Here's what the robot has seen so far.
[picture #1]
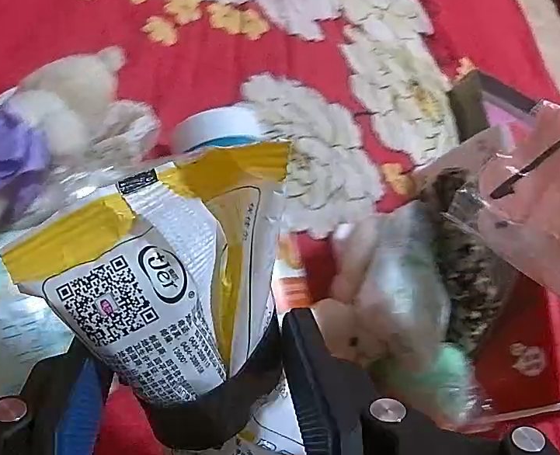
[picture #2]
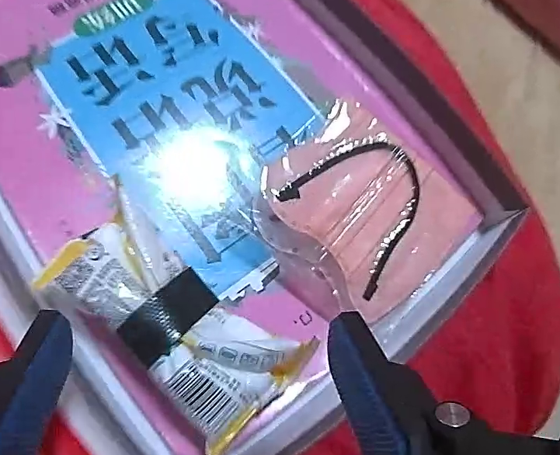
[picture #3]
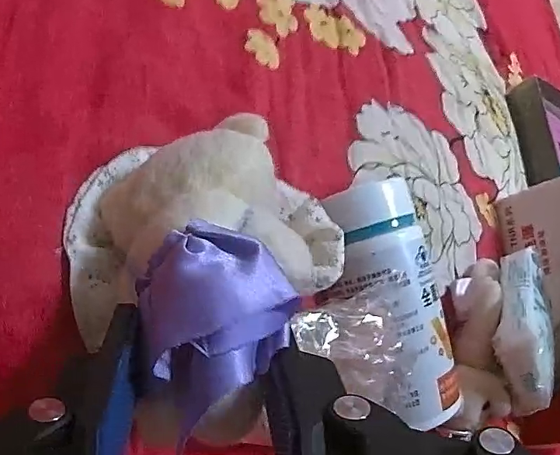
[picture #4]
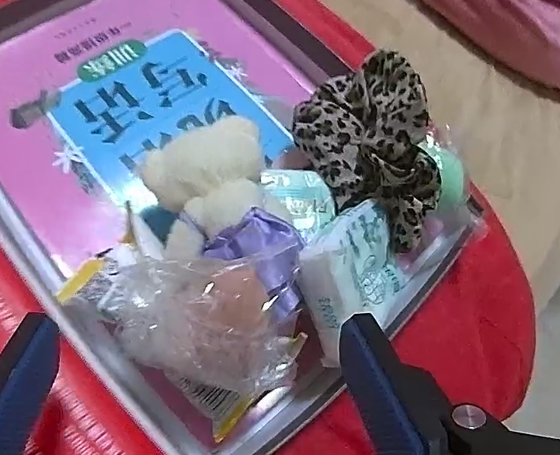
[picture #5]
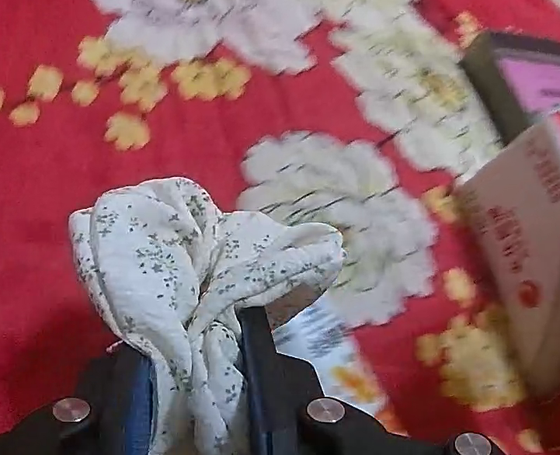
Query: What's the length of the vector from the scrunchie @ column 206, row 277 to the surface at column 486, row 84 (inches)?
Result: 12.6 in
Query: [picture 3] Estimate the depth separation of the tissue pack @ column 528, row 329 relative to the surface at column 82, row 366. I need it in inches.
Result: 4.4 in
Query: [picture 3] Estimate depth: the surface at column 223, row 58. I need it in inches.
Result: 8.5 in
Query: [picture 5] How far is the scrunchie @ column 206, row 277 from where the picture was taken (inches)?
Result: 4.7 in
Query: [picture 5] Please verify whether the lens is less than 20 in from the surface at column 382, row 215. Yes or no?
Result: yes
